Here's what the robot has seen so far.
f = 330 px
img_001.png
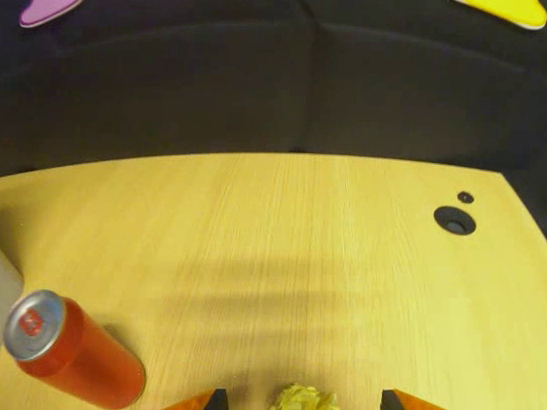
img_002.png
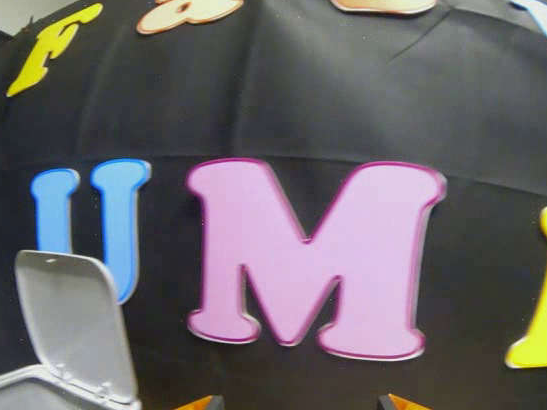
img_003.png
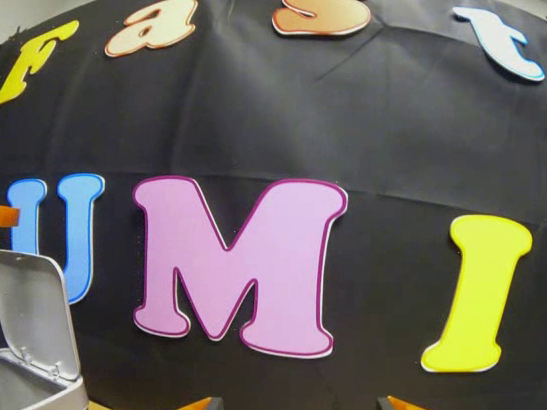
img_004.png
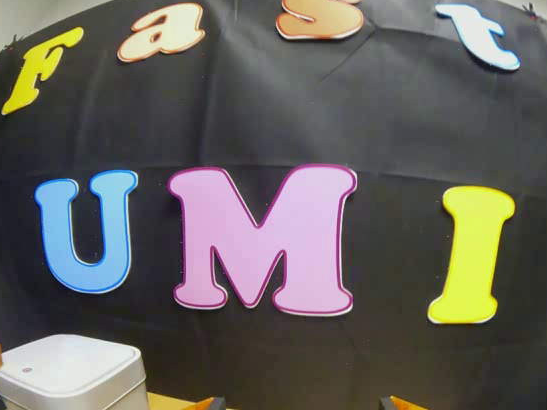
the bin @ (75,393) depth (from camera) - 24.3 cm
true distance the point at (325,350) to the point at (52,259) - 67.2 cm
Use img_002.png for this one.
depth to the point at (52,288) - 28.9 cm
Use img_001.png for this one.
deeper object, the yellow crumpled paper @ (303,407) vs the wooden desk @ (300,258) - the wooden desk
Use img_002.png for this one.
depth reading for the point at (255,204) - 41.8 cm
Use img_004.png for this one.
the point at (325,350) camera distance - 54.1 cm
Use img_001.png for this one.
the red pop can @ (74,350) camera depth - 13.2 cm
